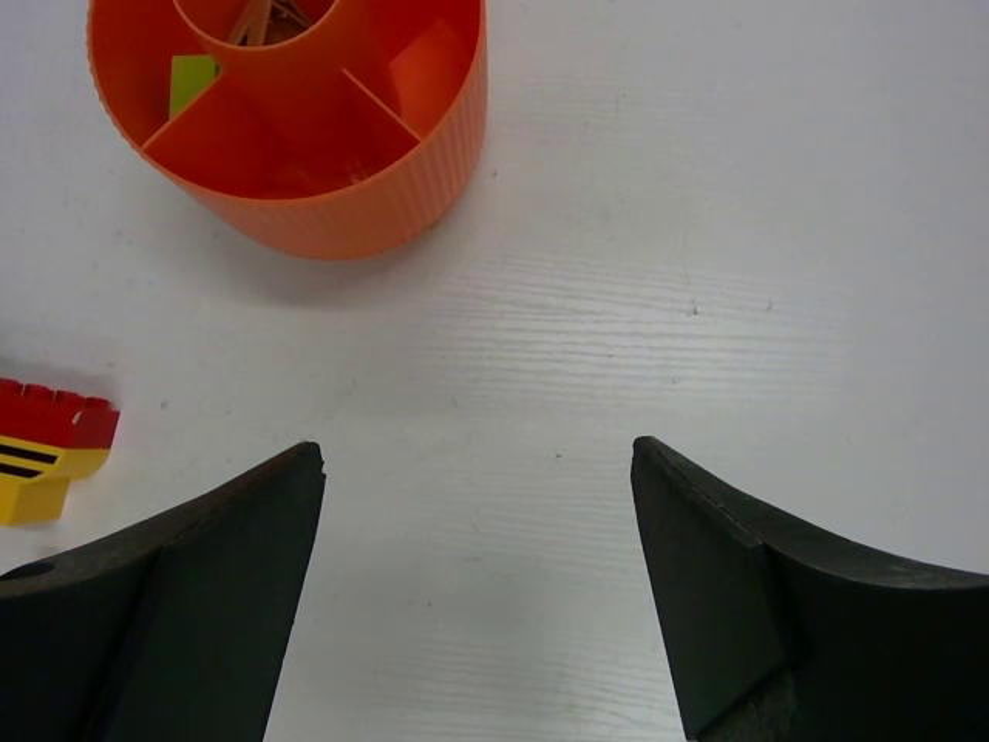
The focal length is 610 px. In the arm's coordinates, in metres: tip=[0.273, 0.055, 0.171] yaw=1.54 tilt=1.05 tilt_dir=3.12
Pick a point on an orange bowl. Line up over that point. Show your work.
Orange bowl: at (388, 217)
Going straight down, the gripper lands at: (494, 470)
Offset right in the image ~ -0.040 m
Offset up in the image ~ 0.101 m
Image right, in the arm's axes = (cos(yaw), sin(yaw)) = (cos(1.54), sin(1.54)) = (0.031, 1.000)
Image up, in the arm's axes = (-sin(yaw), cos(yaw)) = (-1.000, 0.031)
Move = offset right * image right + offset up * image up = -0.040 * (0.031, 1.000) + 0.101 * (-1.000, 0.031) = (-0.102, -0.037) m
New position = tip + move = (0.273, 0.055) + (-0.102, -0.037) = (0.171, 0.018) m
Distance to move = sqrt((-0.102)**2 + (-0.037)**2) = 0.109 m
Lined up already (within 0.02 m)? 0.109 >= 0.02, so no
